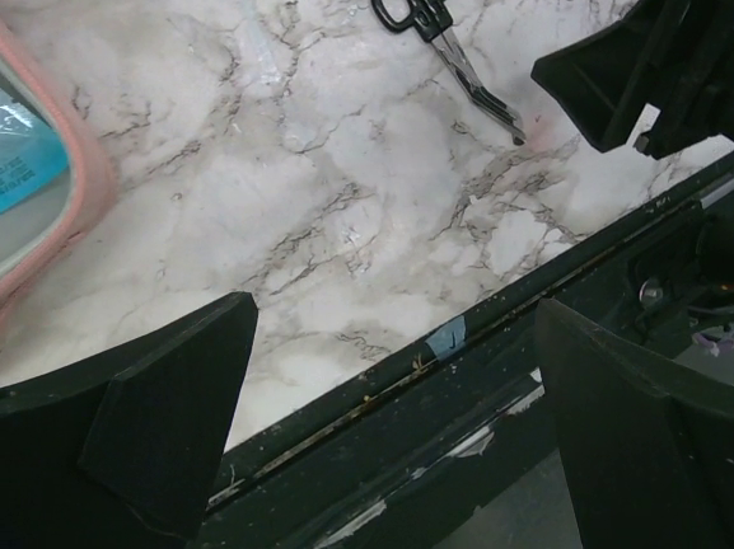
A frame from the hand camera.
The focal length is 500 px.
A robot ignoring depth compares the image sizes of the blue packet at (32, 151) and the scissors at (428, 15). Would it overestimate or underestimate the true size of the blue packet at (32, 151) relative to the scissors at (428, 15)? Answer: overestimate
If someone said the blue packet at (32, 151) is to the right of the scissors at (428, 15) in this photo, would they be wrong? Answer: yes
